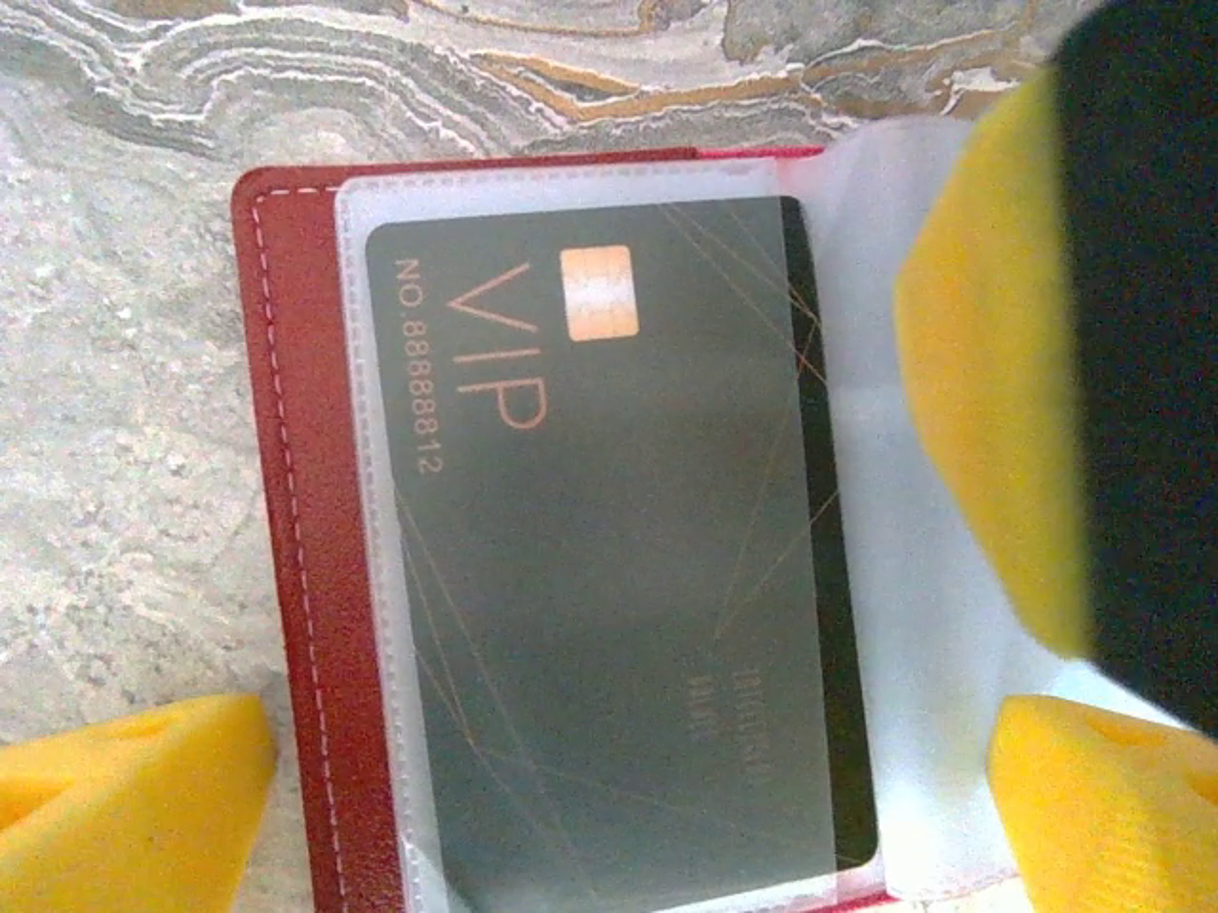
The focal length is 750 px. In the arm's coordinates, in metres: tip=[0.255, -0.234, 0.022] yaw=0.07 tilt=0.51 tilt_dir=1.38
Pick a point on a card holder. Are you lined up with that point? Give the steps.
Card holder: pixel (314, 571)
Where the gripper would land: (628, 738)
Error right in the picture: about -0.038 m
Error up in the picture: about 0.022 m
Picture right, in the arm's axes = (cos(yaw), sin(yaw)) = (cos(0.07), sin(0.07)) = (0.998, 0.070)
Picture up, in the arm's axes = (-sin(yaw), cos(yaw)) = (-0.070, 0.998)
Move = error right * picture right + error up * picture up = -0.038 * (0.998, 0.070) + 0.022 * (-0.070, 0.998) = (-0.039, 0.019) m
Goal = tip + move = (0.255, -0.234) + (-0.039, 0.019) = (0.216, -0.215) m
Distance to move = sqrt((-0.039)^2 + 0.019^2) = 0.043 m
Lined up (within 0.02 m)? 0.043 >= 0.02, so no
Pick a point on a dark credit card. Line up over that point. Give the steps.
Dark credit card: pixel (609, 552)
Where the gripper would land: (628, 738)
Error right in the picture: about -0.002 m
Error up in the picture: about 0.023 m
Picture right, in the arm's axes = (cos(yaw), sin(yaw)) = (cos(0.07), sin(0.07)) = (0.998, 0.070)
Picture up, in the arm's axes = (-sin(yaw), cos(yaw)) = (-0.070, 0.998)
Move = error right * picture right + error up * picture up = -0.002 * (0.998, 0.070) + 0.023 * (-0.070, 0.998) = (-0.004, 0.023) m
Goal = tip + move = (0.255, -0.234) + (-0.004, 0.023) = (0.251, -0.211) m
Distance to move = sqrt((-0.004)^2 + 0.023^2) = 0.023 m
Lined up before the move (within 0.02 m)? 0.023 >= 0.02, so no
